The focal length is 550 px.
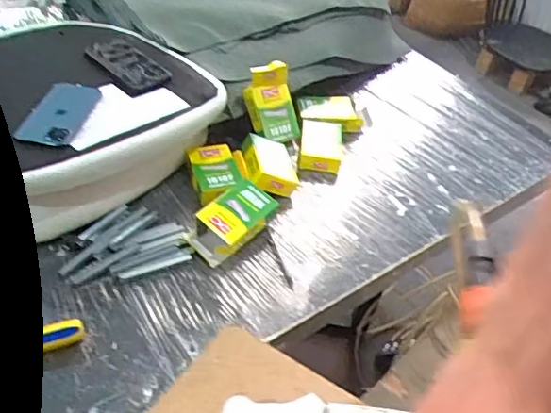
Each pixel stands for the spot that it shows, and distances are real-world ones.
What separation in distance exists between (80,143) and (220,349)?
0.47m

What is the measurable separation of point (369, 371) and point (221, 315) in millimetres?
1043

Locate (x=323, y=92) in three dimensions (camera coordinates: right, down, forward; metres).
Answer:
(0.100, -0.239, 1.165)

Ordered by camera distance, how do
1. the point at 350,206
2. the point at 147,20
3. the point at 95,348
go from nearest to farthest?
the point at 95,348, the point at 350,206, the point at 147,20

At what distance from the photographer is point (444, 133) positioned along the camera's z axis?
1158 millimetres

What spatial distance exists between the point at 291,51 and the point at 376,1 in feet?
1.24

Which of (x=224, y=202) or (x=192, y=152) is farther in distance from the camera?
(x=192, y=152)

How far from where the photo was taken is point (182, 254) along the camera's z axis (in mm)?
830

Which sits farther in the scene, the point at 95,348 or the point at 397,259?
the point at 397,259

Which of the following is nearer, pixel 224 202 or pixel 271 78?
pixel 224 202

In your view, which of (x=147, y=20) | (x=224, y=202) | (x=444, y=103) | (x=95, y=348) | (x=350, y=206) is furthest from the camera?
(x=444, y=103)

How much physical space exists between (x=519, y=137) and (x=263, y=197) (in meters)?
0.61

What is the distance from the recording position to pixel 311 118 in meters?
1.10

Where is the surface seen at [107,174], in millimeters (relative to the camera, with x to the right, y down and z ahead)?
(-252, -47, 827)

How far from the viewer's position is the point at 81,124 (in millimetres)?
844

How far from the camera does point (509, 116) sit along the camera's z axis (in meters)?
1.23

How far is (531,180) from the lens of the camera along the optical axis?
108.4cm

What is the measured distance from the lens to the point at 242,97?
1048 millimetres

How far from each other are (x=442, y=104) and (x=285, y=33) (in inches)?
15.37

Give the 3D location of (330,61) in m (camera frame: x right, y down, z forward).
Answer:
(0.119, -0.311, 1.189)

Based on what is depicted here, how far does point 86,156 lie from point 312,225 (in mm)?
371

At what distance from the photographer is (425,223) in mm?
951

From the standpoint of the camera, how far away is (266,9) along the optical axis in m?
1.22
